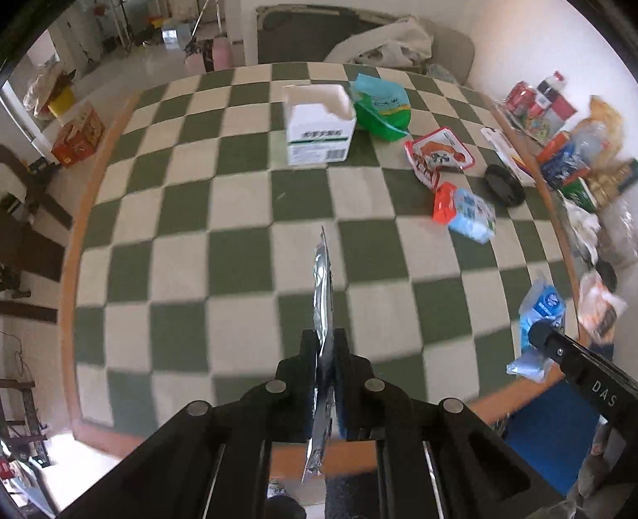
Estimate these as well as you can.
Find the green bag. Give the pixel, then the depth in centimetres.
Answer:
<381, 107>, 35 cm
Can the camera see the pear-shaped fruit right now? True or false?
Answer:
false
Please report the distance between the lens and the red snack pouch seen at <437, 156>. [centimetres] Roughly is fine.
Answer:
approx. 38 cm
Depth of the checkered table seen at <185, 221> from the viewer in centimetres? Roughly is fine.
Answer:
approx. 31 cm
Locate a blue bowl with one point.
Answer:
not in the image
